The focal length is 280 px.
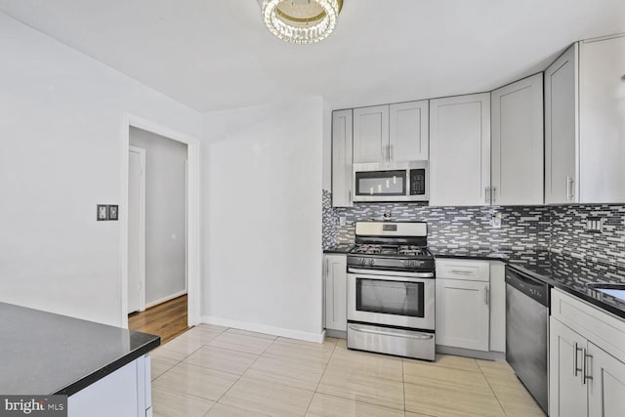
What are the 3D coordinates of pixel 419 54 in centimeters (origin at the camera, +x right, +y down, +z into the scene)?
(76, -110, 202)

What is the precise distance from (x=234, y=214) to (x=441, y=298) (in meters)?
2.27

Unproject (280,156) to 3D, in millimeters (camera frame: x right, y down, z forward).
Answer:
(-336, -548, 2994)

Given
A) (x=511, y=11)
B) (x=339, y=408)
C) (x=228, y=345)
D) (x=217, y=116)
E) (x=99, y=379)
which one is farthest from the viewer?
(x=217, y=116)

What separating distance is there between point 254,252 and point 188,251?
2.67ft

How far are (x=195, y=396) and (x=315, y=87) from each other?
2672mm

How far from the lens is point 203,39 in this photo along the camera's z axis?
6.11 ft

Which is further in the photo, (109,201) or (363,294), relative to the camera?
(363,294)

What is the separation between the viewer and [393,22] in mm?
1678

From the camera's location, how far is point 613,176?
5.91 feet

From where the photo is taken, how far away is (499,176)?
2613 millimetres

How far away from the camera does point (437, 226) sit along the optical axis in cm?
307

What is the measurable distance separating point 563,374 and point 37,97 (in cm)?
360

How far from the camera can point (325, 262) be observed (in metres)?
2.90

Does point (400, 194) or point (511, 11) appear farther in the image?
point (400, 194)

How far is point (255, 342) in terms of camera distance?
284cm

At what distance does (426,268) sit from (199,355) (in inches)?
86.3

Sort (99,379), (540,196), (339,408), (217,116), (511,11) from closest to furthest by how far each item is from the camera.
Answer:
(99,379) → (511,11) → (339,408) → (540,196) → (217,116)

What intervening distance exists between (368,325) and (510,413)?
1135 mm

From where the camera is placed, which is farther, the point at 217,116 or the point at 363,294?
the point at 217,116

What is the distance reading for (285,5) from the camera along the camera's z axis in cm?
147

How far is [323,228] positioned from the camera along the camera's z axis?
9.59ft

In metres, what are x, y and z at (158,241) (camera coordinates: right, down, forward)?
(-2.15, 0.46, 3.95)
